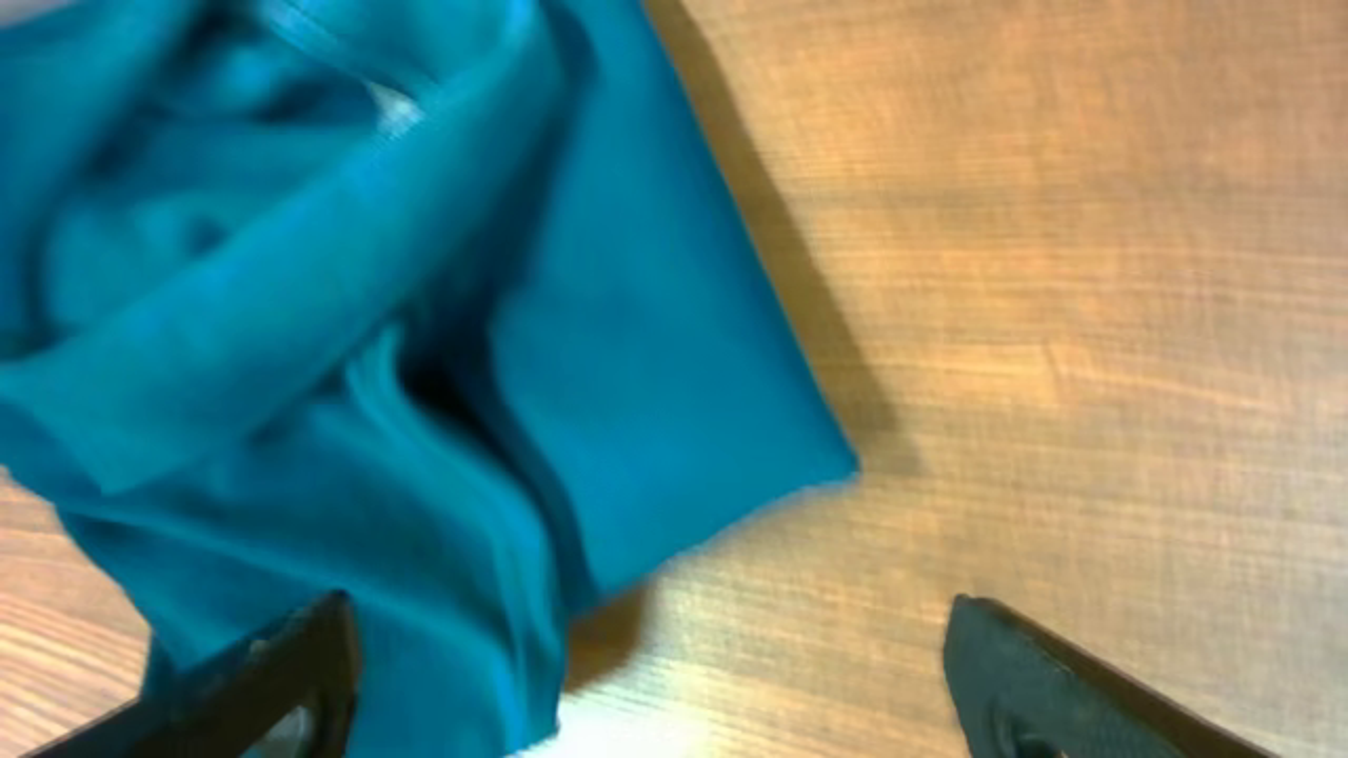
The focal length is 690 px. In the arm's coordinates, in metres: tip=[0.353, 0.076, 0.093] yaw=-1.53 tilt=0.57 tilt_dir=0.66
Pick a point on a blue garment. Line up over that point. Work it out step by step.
Blue garment: at (405, 375)
Spot straight below the gripper: (797, 512)
Gap right in the image ≈ -0.116 m
Gap up in the image ≈ 0.038 m
Image right, in the arm's axes = (cos(yaw), sin(yaw)) = (cos(-1.53), sin(-1.53)) = (0.041, -0.999)
Image up, in the arm's axes = (-sin(yaw), cos(yaw)) = (0.999, 0.041)
Move = gap right * image right + gap up * image up = -0.116 * (0.041, -0.999) + 0.038 * (0.999, 0.041) = (0.033, 0.117) m
Target = tip + move = (0.353, 0.076) + (0.033, 0.117) = (0.386, 0.193) m
Distance to move = sqrt(0.033^2 + 0.117^2) = 0.122 m
Already lined up (within 0.02 m)? 0.122 >= 0.02, so no
